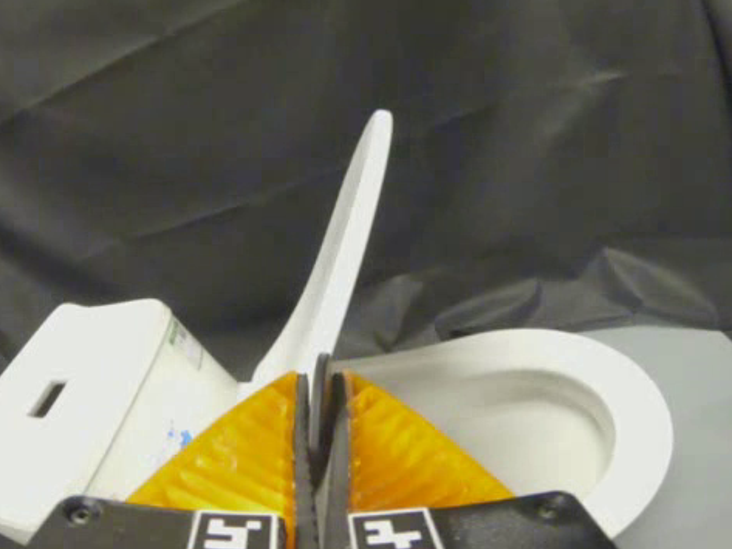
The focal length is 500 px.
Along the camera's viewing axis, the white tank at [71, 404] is 415 mm out.
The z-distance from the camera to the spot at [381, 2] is 723 mm.
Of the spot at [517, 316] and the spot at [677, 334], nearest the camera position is the spot at [677, 334].
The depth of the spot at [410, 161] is 943 mm.
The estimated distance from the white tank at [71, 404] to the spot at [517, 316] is 992 mm.
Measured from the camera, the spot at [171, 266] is 1110 mm away.
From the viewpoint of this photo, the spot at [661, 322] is 990 mm away.
